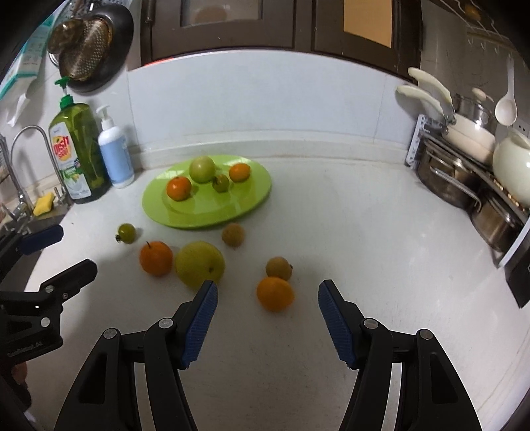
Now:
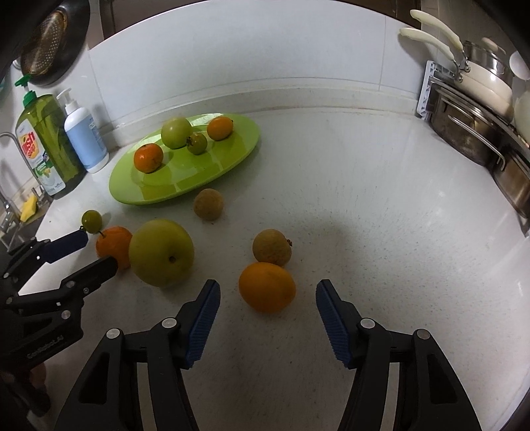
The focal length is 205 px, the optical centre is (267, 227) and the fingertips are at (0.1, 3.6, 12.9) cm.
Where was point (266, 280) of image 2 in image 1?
[276, 288]
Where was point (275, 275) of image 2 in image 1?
[281, 285]
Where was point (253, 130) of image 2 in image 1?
[266, 178]
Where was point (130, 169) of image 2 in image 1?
[160, 194]
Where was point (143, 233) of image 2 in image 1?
[190, 248]
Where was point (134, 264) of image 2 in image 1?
[180, 272]
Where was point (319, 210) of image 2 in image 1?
[314, 245]
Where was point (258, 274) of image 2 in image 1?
[269, 284]
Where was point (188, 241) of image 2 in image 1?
[222, 258]
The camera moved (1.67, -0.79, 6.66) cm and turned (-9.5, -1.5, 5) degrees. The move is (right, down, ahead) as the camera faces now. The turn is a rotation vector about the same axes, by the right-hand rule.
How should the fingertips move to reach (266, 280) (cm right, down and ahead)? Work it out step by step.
Same point in image 1: (276, 288)
Lens distortion: too large to triangulate
Depth by eye ≈ 11.5 cm
Right of the camera = (x - centre x) × depth / focal length = (266 - 267) × 11.5 / 205 = -0.1 cm
Down from the camera = (y - centre y) × depth / focal length = (280 - 227) × 11.5 / 205 = 3.0 cm
Offset = (right, down, depth) - fingertips = (-0.1, 3.0, 11.5) - (0.1, 3.6, 12.9) = (-0.2, -0.6, -1.4) cm
Between the fingers? yes
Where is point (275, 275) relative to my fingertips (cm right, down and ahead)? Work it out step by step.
Same point in image 1: (281, 285)
Lens distortion: small
With the camera's turn undone = (281, 285) rotated by (9.5, 1.5, -5) degrees = (289, 248)
Parallax in y = 248 - 275 = -27 px
Pixels from centre = 248 - 227 = 21 px
Depth = (focal length × move down - pixels from centre × move ahead) / parallax = (205 × (-0.79) - 21 × 6.66) / (-27) = (-161.95 - 139.86) / (-27) = -301.81 / (-27) = 11.2 cm
Right of the camera = (x - centre x) × depth / focal length = (275 - 267) × 11.2 / 205 = 0.4 cm
Down from the camera = (y - centre y) × depth / focal length = (275 - 227) × 11.2 / 205 = 2.6 cm
Offset = (right, down, depth) - fingertips = (0.4, 2.6, 11.2) - (0.1, 3.6, 12.9) = (0.3, -1.0, -1.7) cm
Between the fingers? maybe
